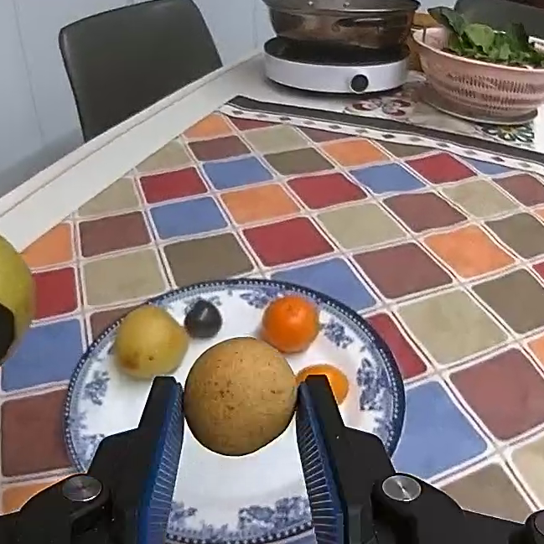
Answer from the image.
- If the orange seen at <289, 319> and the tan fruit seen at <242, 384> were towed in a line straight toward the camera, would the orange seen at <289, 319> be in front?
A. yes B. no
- B. no
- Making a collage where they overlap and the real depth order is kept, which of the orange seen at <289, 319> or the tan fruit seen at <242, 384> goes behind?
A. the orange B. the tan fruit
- A. the orange
